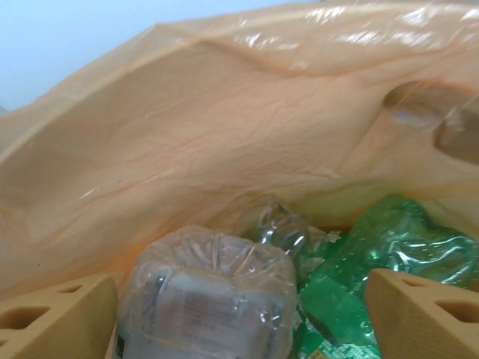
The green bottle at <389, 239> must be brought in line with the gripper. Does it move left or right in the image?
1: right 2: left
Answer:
2
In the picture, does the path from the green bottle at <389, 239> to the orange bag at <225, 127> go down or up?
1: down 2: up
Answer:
2
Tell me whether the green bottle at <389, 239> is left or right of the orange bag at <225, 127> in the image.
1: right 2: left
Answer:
1
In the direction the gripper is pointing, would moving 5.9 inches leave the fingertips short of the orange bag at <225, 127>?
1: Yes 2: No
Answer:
2
